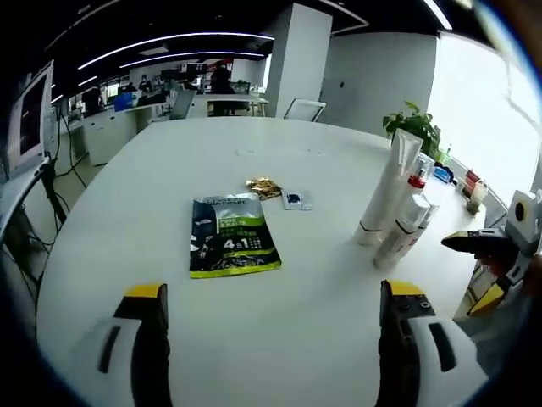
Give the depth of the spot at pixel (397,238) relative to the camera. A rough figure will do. approximately 8 in
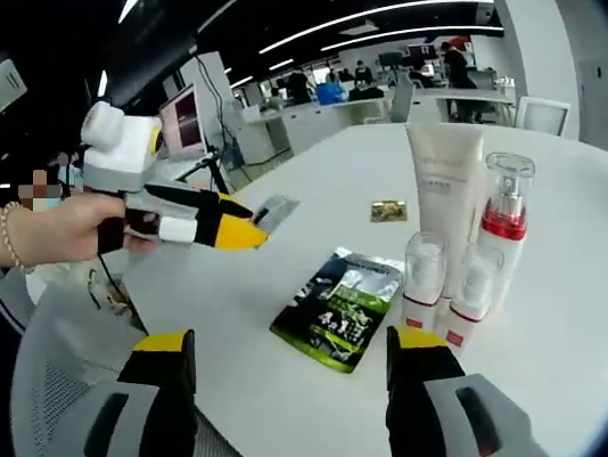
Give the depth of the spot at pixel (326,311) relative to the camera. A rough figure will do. approximately 10 in
